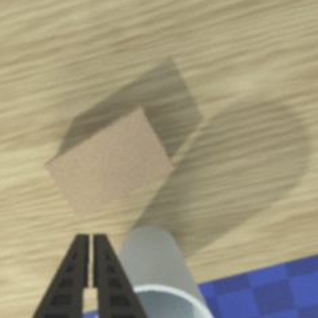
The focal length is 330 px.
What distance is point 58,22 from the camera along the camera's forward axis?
24.8cm

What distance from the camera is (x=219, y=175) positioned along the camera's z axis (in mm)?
279

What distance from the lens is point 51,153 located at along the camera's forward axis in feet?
0.873

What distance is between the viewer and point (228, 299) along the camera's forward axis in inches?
11.89

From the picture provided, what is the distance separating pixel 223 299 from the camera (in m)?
0.302

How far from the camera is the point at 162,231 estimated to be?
277mm

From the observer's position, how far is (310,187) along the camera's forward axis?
0.286 m

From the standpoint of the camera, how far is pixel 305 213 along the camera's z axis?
290 millimetres
